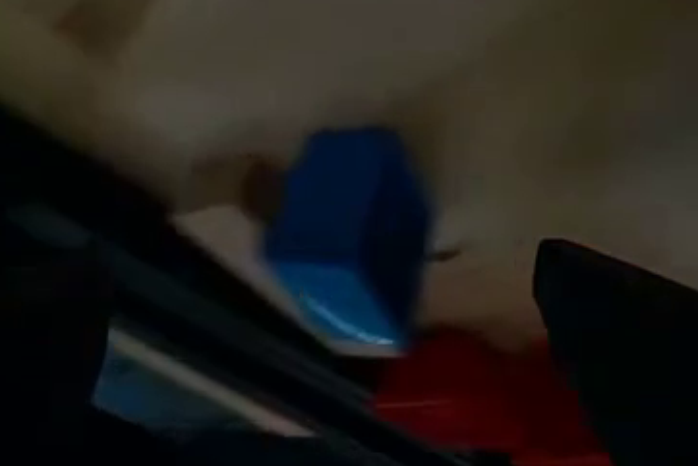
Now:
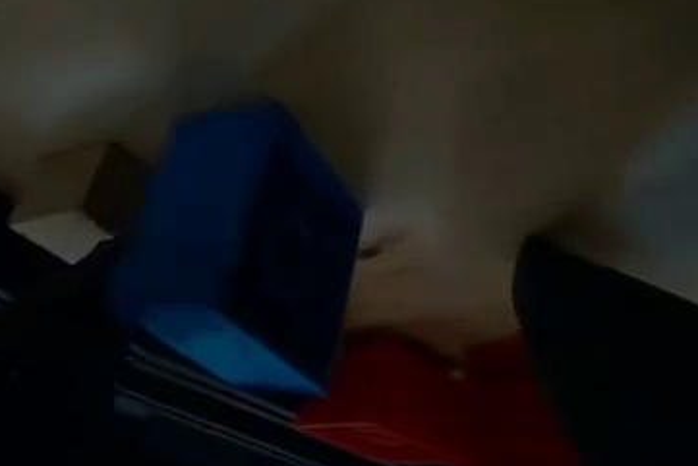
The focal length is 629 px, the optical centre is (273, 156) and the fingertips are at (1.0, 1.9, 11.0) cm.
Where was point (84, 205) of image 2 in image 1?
[239, 202]
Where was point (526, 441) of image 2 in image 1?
[570, 419]
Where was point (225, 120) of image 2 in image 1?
[352, 145]
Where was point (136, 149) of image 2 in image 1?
[273, 164]
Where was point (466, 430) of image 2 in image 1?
[521, 410]
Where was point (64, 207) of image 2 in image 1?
[223, 203]
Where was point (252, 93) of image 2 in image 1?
[373, 128]
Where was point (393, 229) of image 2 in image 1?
[466, 238]
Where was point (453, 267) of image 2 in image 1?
[513, 272]
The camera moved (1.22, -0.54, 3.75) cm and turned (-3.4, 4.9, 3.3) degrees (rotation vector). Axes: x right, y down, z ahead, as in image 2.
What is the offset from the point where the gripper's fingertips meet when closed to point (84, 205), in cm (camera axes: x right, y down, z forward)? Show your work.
In image 1: (239, 202)
Lens distortion: small
Without the rotation = (239, 202) rotated by (3.4, -4.9, -3.3) degrees = (186, 168)
Disparity in x = 186 - 84 = 102 px
Pixels from centre = 186 - 273 = -87 px
Depth = (focal length * move right - pixels from centre * move ahead) / disparity = (629 * 1.22 - (-87) * 3.75) / 102 = (767.38 - (-326.25)) / 102 = 1093.63 / 102 = 10.7 cm
Right of the camera = (x - centre x) * depth / focal length = (84 - 273) * 10.7 / 629 = -3.2 cm
Down from the camera = (y - centre y) * depth / focal length = (205 - 156) * 10.7 / 629 = 0.8 cm
From the fingertips = (right, down, depth) - fingertips = (-3.2, 0.8, 10.7) - (1.0, 1.9, 11.0) = (-4.2, -1.1, -0.3) cm
Between the fingers? maybe
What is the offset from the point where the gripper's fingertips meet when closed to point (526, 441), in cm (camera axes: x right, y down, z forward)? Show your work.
In image 1: (570, 419)
Lens distortion: small
Without the rotation = (570, 419) rotated by (3.4, -4.9, -3.3) degrees = (514, 353)
Disparity in y = 353 - 441 = -88 px
Pixels from centre = 353 - 156 = 197 px
Depth = (focal length * move down - pixels from centre * move ahead) / disparity = (629 * (-0.54) - 197 * 3.75) / (-88) = (-339.66 - 738.75) / (-88) = -1078.41 / (-88) = 12.3 cm
Right of the camera = (x - centre x) * depth / focal length = (526 - 273) * 12.3 / 629 = 4.9 cm
Down from the camera = (y - centre y) * depth / focal length = (441 - 156) * 12.3 / 629 = 5.6 cm
From the fingertips = (right, down, depth) - fingertips = (4.9, 5.6, 12.3) - (1.0, 1.9, 11.0) = (3.9, 3.7, 1.3) cm
Between the fingers? no
